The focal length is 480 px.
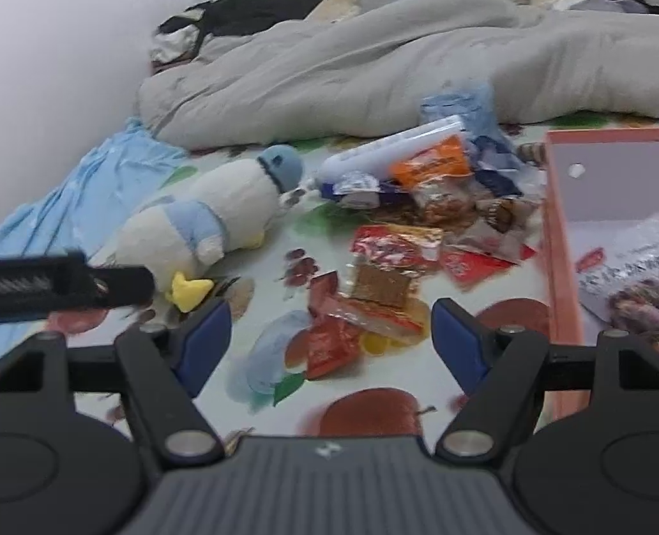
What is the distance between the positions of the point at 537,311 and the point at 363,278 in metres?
0.181

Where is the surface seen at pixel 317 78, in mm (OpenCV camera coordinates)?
(-23, -336, 797)

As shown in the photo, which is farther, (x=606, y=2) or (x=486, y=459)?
(x=606, y=2)

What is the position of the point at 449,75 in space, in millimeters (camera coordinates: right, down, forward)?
(199, -312, 714)

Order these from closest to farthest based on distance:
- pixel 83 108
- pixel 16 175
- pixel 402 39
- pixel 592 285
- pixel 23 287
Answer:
pixel 23 287 < pixel 592 285 < pixel 402 39 < pixel 16 175 < pixel 83 108

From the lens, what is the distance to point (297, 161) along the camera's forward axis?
1.957 ft

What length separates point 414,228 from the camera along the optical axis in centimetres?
52.2

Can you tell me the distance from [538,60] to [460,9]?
272 millimetres

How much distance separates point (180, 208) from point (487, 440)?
501 millimetres

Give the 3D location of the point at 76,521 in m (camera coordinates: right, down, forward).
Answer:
(-0.028, 0.030, 0.043)

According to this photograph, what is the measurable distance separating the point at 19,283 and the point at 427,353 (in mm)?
345

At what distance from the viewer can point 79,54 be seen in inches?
57.09

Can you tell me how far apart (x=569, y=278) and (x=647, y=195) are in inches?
11.19

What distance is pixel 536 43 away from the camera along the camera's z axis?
0.687m

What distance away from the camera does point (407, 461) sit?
0.188 ft

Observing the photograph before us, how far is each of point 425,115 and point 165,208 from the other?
0.428 meters

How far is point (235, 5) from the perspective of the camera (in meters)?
1.506

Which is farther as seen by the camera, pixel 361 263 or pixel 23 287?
pixel 361 263

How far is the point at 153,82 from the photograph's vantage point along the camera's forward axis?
46.16 inches

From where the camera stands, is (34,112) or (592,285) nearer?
(592,285)

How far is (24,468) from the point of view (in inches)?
1.91

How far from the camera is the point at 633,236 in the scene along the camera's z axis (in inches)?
15.42

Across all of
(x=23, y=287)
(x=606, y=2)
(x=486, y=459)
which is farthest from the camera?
(x=606, y=2)
